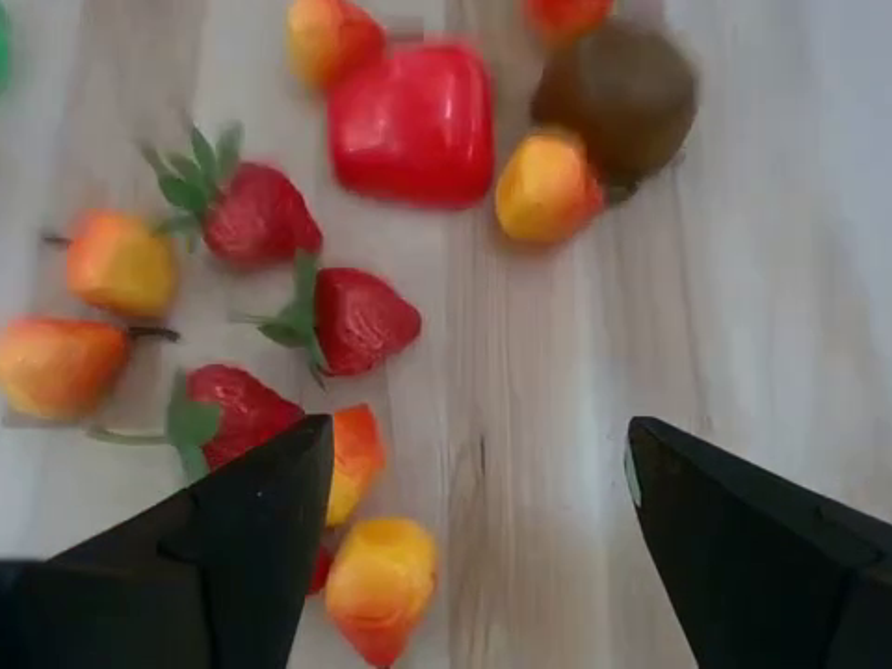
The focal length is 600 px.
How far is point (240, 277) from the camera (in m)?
0.192
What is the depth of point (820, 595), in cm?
6.1
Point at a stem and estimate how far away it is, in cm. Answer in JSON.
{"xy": [140, 331], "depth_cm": 18.4}
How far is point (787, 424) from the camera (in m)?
0.179
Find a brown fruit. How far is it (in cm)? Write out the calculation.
Location: (616, 93)
Edge pixels: (565, 47), (679, 148)
Size in pixels = √((679 − 565)² + (148 − 47)²) = 152 px
Actual size ≈ 4.8 cm
Depth = focal length × actual size / size in pixels = 600 × 4.8 / 152 = 18.9 cm
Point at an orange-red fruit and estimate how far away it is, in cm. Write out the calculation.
Location: (54, 361)
Edge pixels: (57, 320), (57, 419)
Size in pixels = 419 − 320 = 99 px
Actual size ≈ 2.7 cm
Depth = focal length × actual size / size in pixels = 600 × 2.7 / 99 = 16.4 cm
